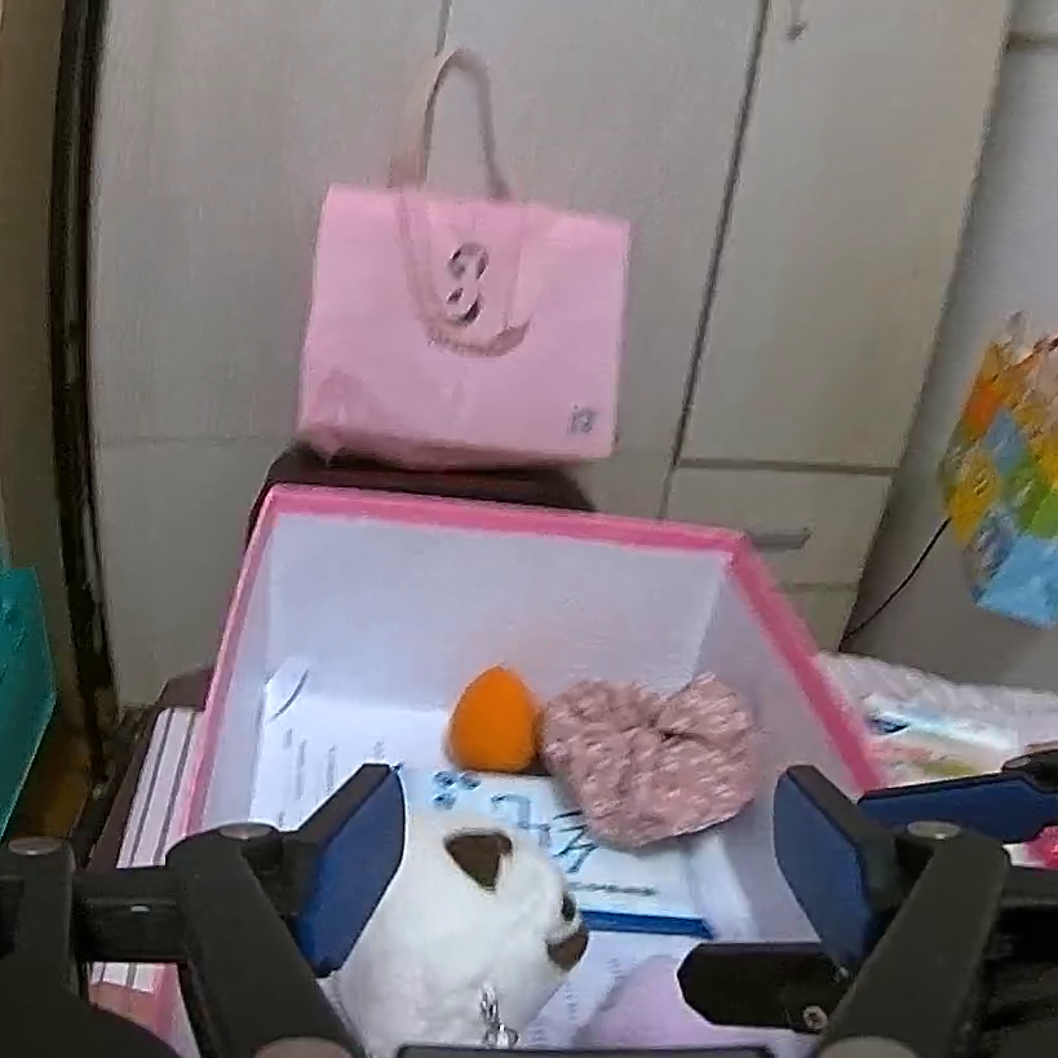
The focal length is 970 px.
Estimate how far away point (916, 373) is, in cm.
125.9
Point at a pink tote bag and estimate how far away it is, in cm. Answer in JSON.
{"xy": [466, 332], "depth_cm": 93.8}
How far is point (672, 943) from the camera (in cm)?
33.5
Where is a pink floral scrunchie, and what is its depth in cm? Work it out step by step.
Position in the image: (650, 755)
Edges: (547, 768), (762, 757)
Span in pixels = √((762 − 547)² + (768 − 757)²) = 215 px
True span ≈ 8.4 cm
Depth = focal length × true span / span in pixels = 970 × 8.4 / 215 = 37.9 cm
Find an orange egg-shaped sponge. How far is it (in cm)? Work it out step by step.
Position in the image: (495, 720)
Edges: (494, 667), (494, 774)
Span in pixels = 774 − 667 = 107 px
True span ≈ 4.5 cm
Depth = focal length × true span / span in pixels = 970 × 4.5 / 107 = 40.8 cm
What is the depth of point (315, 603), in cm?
40.7
